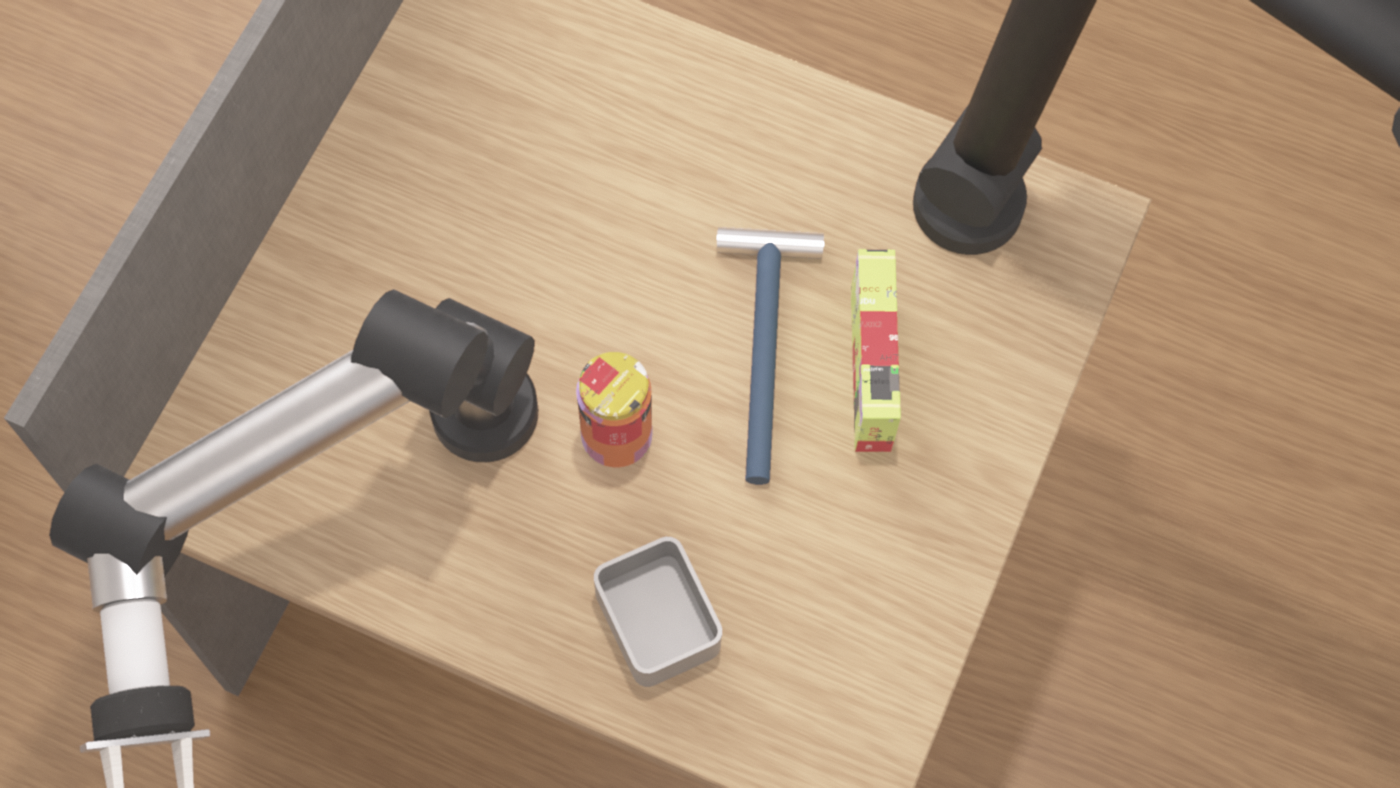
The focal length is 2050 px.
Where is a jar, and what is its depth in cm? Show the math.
Location: (615, 409)
Opposite edges: (578, 410), (651, 410)
Size in the image = 651 - 578 = 73 px
Actual size ≈ 6.9 cm
Depth = focal length · actual size / size in the image = 2050 · 6.9 / 73 = 193.8 cm
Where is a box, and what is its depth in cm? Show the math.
Location: (875, 351)
Opposite edges: (873, 250), (878, 451)
Size in the image = √((878 - 873)² + (451 - 250)²) = 201 px
Actual size ≈ 20.0 cm
Depth = focal length · actual size / size in the image = 2050 · 20.0 / 201 = 204.0 cm
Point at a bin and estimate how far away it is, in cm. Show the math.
Location: (658, 611)
Opposite edges: (630, 552), (686, 670)
Size in the image = √((686 - 630)² + (670 - 552)²) = 131 px
Actual size ≈ 12.9 cm
Depth = focal length · actual size / size in the image = 2050 · 12.9 / 131 = 201.9 cm
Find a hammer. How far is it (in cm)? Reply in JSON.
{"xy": [765, 328], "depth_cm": 208.3}
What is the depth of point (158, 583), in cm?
178.0
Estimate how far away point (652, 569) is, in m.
2.008
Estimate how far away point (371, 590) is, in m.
1.998
